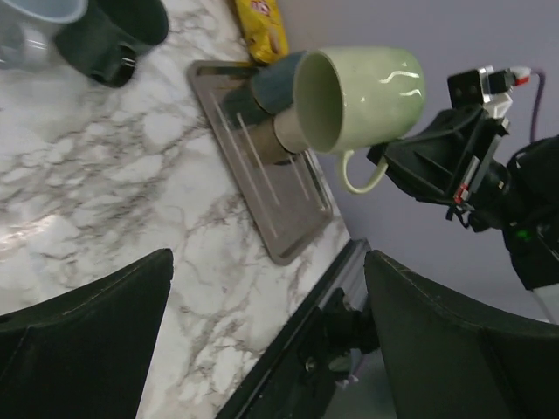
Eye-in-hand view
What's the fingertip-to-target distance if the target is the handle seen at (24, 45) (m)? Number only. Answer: 0.252
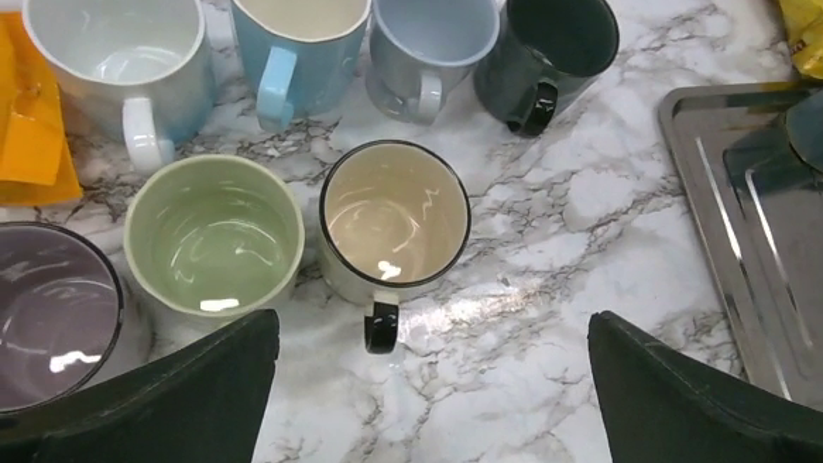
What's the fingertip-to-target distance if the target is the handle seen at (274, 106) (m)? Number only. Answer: 0.207
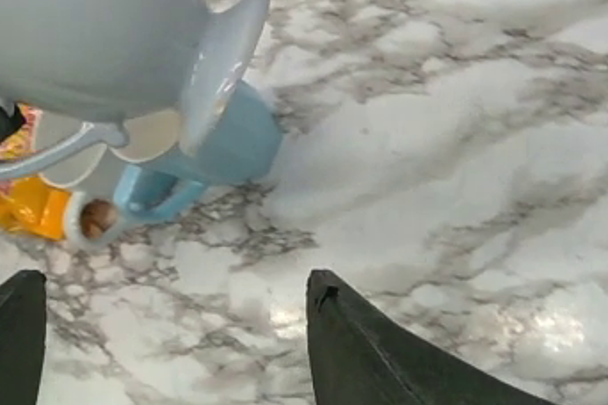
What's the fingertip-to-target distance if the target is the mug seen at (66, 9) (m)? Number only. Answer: 0.102
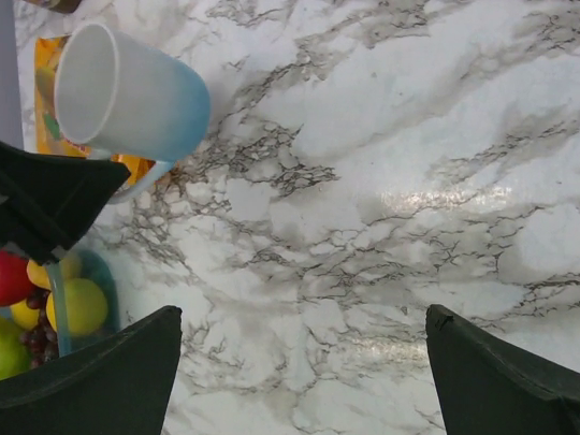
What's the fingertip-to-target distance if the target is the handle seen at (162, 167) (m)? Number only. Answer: 0.281
